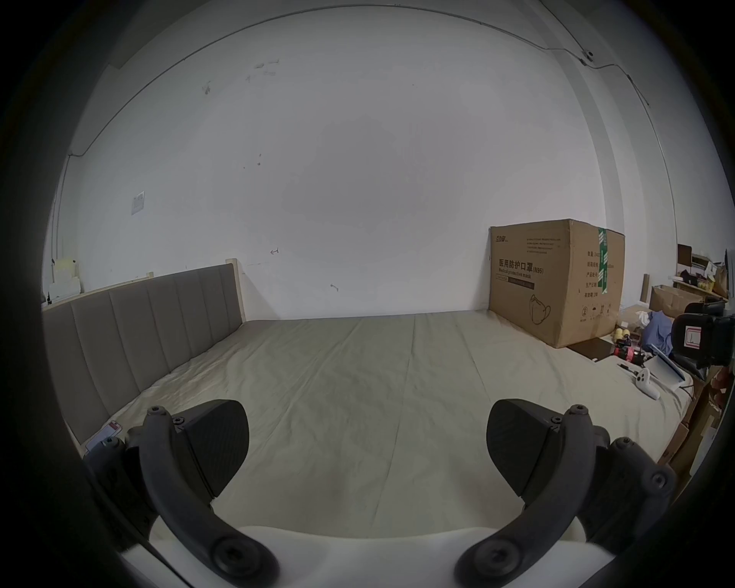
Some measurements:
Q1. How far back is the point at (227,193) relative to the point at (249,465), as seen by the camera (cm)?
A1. Around 76.5 centimetres, I think.

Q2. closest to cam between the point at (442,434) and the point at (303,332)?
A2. Going with the point at (442,434).

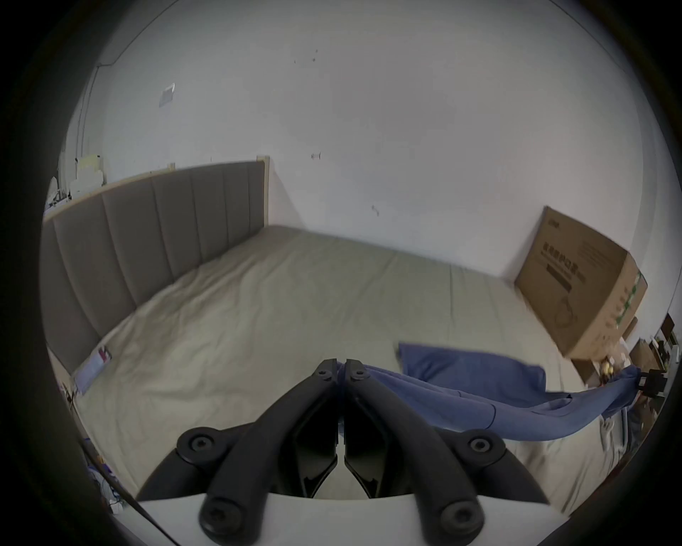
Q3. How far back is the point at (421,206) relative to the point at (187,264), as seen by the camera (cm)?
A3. Around 30.5 centimetres, I think.

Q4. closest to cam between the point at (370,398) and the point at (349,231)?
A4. Going with the point at (370,398).

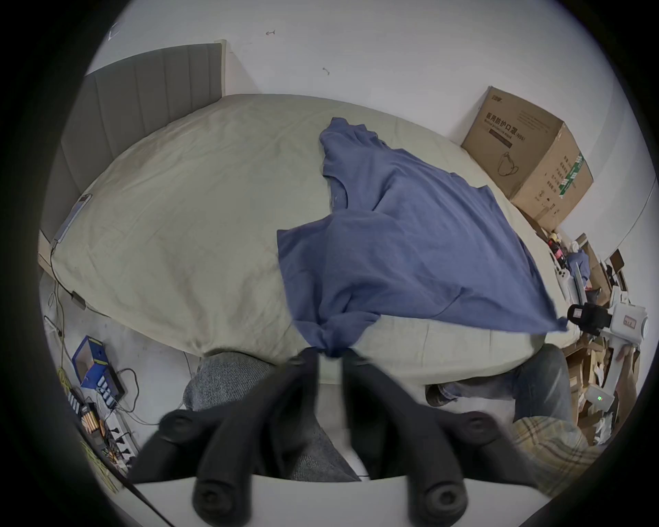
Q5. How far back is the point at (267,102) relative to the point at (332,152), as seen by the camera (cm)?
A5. Around 27.3 centimetres, I think.

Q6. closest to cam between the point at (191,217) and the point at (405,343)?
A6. Going with the point at (405,343).

